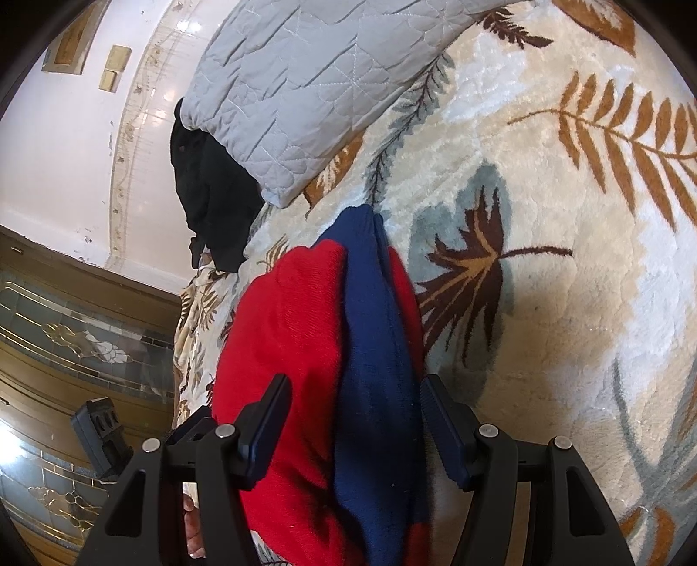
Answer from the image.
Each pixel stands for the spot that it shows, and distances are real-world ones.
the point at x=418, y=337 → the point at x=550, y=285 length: 0.081 metres.
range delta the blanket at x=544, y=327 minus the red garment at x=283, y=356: -0.056 metres.
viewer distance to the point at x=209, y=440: 0.067 metres.
